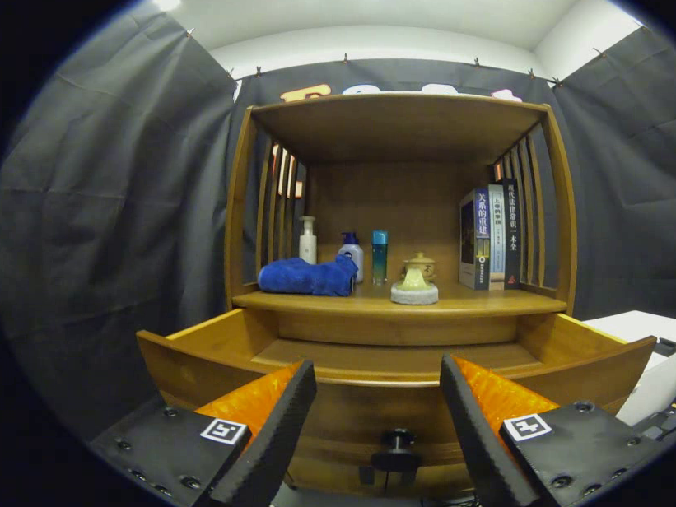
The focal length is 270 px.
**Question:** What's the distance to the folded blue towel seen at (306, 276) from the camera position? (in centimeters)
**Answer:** Estimated at 48.2 cm.

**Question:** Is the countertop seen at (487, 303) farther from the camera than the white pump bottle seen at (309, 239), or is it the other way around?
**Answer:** The white pump bottle.

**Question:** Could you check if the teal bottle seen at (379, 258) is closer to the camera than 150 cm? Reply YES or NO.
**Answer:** YES

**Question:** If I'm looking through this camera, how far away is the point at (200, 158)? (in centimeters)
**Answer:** 114.0 cm or so.

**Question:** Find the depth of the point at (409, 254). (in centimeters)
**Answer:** Approximately 73.6 cm.

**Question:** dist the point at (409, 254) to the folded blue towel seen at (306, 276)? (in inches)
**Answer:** Close to 14.3 in.

